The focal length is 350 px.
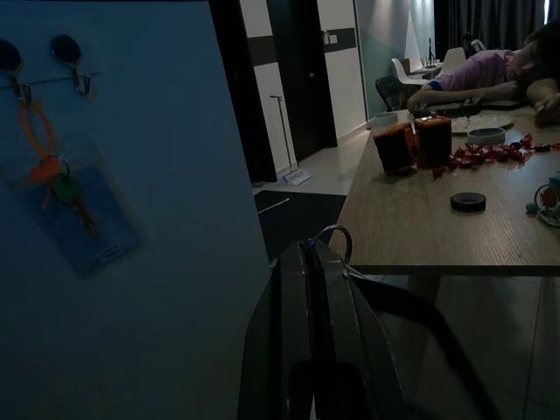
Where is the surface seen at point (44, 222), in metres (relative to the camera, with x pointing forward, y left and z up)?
(0.284, 0.190, -0.006)

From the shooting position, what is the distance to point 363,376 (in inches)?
2.57

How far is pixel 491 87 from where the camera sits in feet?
3.81

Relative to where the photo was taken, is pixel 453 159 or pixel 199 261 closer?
pixel 199 261

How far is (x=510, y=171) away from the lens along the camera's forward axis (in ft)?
2.08

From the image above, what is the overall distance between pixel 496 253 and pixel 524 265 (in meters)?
0.03

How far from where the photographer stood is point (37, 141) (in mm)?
271

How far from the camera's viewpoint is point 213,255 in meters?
0.42

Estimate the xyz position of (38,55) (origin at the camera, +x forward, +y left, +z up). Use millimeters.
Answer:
(265, 182, 121)

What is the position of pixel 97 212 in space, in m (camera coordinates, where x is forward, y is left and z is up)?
(0.314, 0.162, 0.003)

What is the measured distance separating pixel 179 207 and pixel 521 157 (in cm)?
65.5

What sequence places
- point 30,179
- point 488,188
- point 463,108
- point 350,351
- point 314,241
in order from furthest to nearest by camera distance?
point 463,108 > point 488,188 > point 30,179 > point 314,241 > point 350,351

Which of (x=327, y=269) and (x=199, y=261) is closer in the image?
(x=327, y=269)

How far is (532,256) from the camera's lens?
0.40 metres

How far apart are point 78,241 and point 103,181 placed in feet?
0.18

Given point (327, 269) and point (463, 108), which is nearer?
point (327, 269)

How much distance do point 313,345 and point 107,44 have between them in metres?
0.32

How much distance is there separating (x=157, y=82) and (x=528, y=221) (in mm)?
479

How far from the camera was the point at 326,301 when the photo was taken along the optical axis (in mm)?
80

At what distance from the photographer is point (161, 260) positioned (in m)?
0.37

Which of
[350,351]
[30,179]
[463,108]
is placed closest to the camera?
[350,351]

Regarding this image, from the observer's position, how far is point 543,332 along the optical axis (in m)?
0.98

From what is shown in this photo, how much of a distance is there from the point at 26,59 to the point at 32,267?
0.522ft
